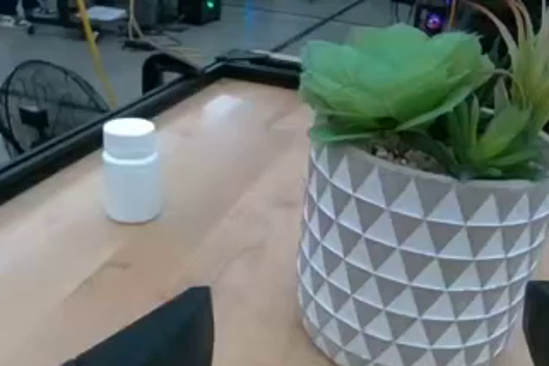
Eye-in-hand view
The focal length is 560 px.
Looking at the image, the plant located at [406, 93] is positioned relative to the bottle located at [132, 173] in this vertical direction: up.
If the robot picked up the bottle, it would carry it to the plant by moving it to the right in the frame.
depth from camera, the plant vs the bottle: closer
